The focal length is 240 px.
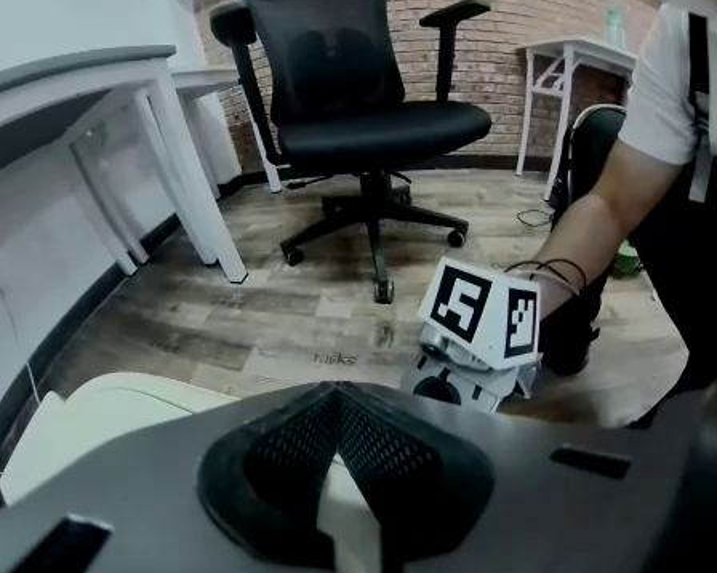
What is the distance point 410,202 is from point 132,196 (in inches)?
56.20

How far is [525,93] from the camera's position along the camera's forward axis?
3.137 ft

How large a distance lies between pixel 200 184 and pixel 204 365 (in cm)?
50.9

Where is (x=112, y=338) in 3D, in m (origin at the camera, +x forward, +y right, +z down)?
(0.634, -0.896, 0.218)

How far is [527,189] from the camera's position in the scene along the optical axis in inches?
44.41

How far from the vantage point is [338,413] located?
0.348 feet

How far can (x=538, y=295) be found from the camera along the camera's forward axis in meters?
0.184

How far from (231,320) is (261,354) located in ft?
0.582

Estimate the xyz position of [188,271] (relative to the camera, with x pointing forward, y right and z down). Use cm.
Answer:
(89.0, -72.8, -5.5)

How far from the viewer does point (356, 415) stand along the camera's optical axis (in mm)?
97

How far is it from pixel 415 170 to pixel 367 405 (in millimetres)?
1587

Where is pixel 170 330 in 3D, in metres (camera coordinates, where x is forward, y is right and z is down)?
(0.661, -0.613, 0.158)

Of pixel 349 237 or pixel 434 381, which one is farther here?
pixel 349 237

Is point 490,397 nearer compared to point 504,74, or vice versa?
point 490,397

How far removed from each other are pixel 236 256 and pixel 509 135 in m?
1.649

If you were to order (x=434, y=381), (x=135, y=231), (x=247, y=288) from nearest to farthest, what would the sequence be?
(x=434, y=381)
(x=247, y=288)
(x=135, y=231)

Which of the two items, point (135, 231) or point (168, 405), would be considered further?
point (135, 231)

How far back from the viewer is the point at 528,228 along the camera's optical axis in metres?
0.878

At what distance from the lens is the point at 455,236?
0.809 m

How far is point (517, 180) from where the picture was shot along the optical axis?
122.3 centimetres

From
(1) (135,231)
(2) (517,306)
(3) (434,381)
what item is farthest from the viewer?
(1) (135,231)

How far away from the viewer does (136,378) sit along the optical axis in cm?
11.9

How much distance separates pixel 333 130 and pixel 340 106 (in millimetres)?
420
